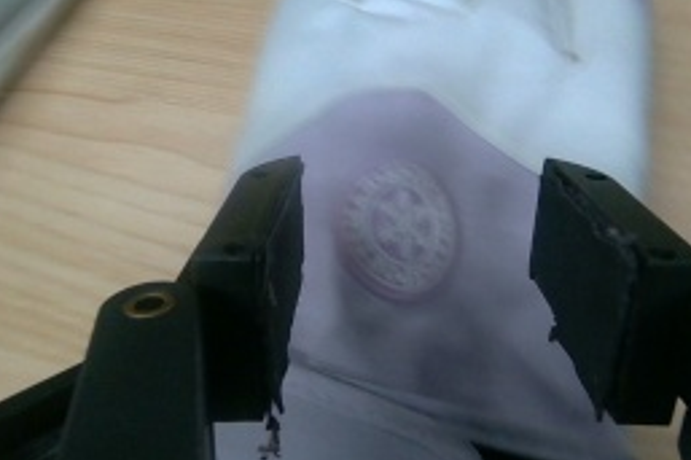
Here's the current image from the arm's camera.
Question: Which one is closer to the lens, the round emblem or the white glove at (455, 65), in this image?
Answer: the round emblem

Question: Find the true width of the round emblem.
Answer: 26 millimetres

